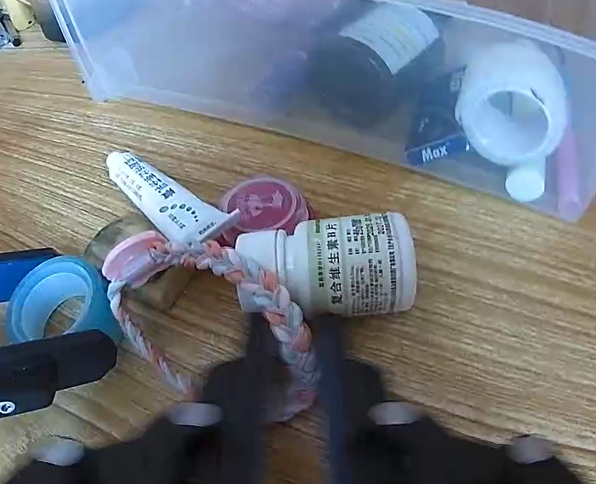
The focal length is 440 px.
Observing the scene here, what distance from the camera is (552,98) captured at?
0.11 m

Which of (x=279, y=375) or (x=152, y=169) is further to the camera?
(x=152, y=169)

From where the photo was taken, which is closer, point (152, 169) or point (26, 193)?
point (152, 169)

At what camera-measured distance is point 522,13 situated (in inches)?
8.77

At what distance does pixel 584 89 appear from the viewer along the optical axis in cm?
10.5

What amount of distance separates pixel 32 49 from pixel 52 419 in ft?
1.03

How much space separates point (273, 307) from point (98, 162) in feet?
0.43

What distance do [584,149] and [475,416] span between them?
0.09 metres

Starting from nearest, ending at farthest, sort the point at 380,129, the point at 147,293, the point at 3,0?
the point at 147,293, the point at 380,129, the point at 3,0

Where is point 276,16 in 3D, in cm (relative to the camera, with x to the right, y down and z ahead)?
(-0.7, -7.6, 13.7)

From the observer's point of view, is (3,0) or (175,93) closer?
(175,93)

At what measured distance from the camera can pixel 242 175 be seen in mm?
180

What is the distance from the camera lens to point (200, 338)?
13.7 centimetres

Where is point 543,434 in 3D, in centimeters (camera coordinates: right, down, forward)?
(7.1, 5.7, 10.6)

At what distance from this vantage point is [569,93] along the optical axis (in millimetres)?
109

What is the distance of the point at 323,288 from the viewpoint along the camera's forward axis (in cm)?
11.5

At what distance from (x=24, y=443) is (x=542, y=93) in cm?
19.8

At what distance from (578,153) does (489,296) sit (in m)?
0.06

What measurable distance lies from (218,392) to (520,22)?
0.12 m

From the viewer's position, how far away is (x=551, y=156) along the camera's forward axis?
0.13 metres

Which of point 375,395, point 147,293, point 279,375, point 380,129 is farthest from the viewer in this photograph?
point 380,129

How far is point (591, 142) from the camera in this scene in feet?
0.39

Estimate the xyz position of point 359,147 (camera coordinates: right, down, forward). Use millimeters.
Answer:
(25, -38, 174)
